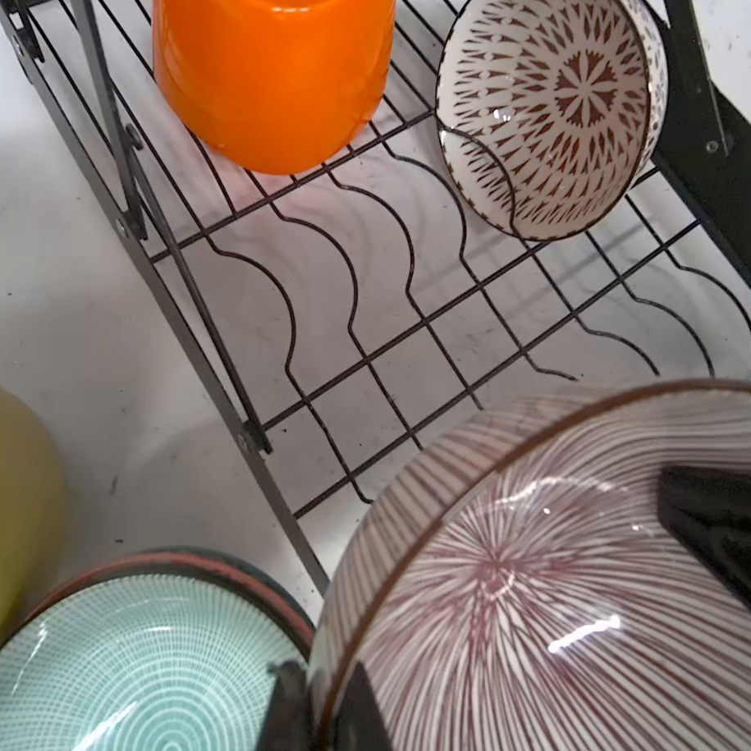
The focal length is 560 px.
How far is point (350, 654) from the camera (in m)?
0.080
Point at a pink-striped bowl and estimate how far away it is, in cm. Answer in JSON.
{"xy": [556, 657], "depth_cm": 13.9}
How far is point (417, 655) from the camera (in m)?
0.129
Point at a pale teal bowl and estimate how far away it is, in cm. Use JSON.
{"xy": [121, 740], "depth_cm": 19.1}
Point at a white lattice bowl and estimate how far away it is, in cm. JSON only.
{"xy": [547, 92], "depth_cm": 27.7}
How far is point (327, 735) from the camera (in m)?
0.076
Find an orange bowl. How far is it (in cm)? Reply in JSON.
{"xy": [274, 25], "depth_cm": 22.3}
